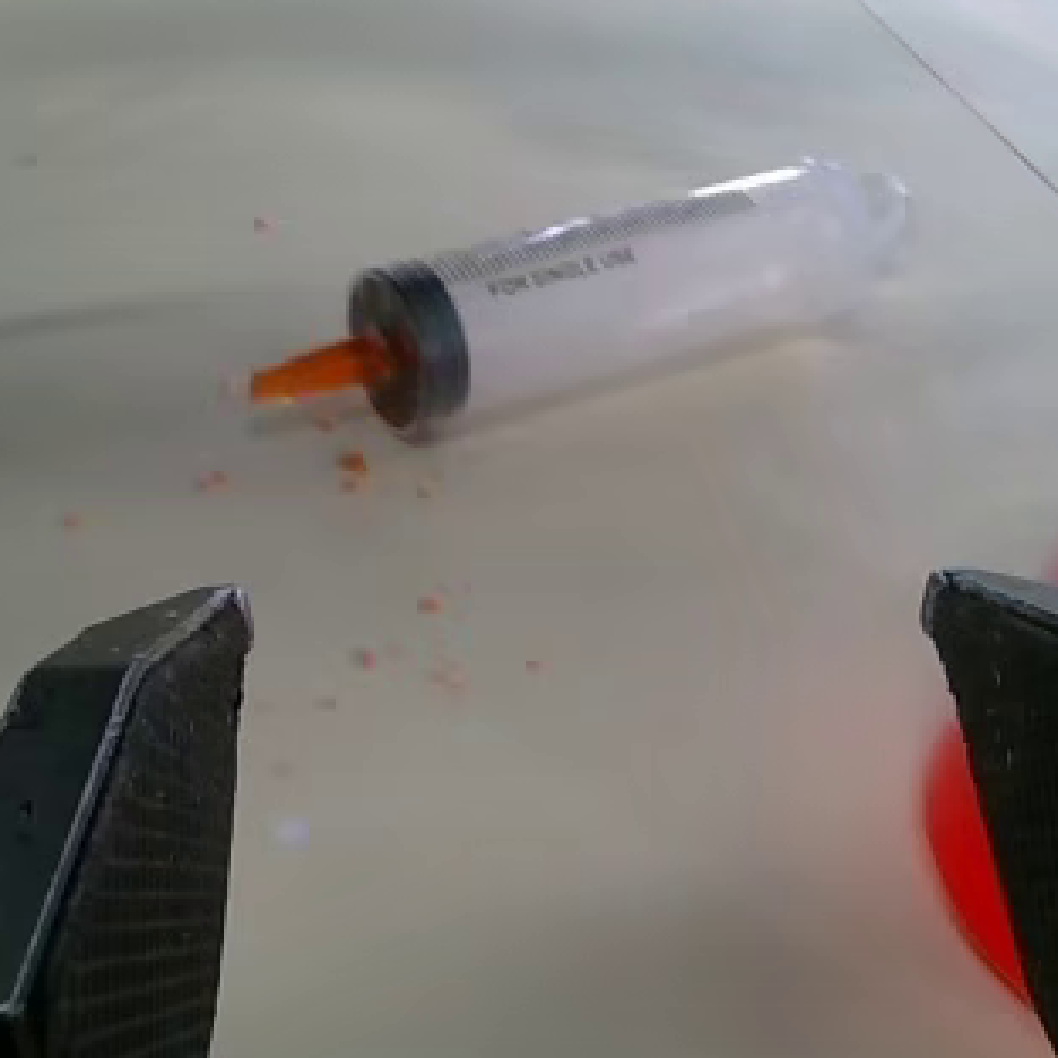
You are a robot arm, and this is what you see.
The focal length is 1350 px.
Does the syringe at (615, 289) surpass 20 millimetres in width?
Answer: yes
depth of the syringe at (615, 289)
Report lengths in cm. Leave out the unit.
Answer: 31
